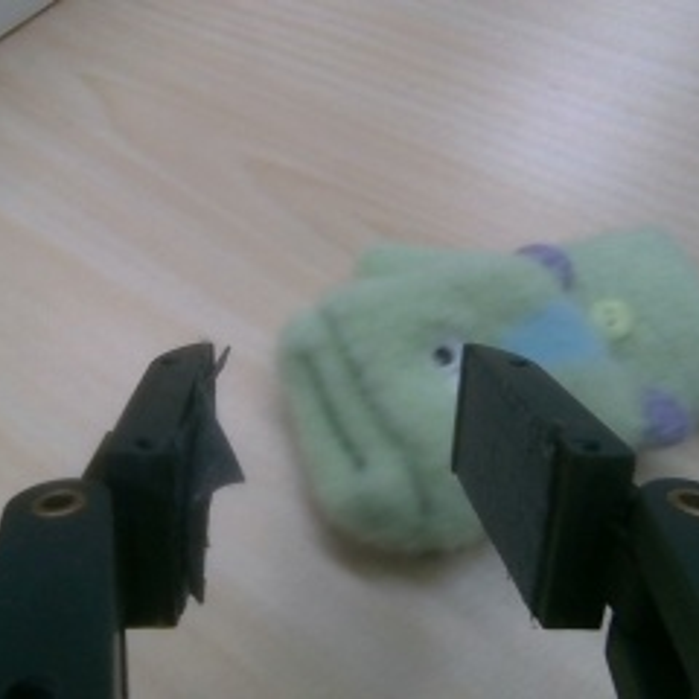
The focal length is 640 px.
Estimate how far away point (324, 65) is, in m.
0.25
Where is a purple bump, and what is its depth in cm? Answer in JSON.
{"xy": [543, 254], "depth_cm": 16.6}
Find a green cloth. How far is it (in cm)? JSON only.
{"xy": [598, 307], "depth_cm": 16.1}
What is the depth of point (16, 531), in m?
0.06
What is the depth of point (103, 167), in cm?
22.4
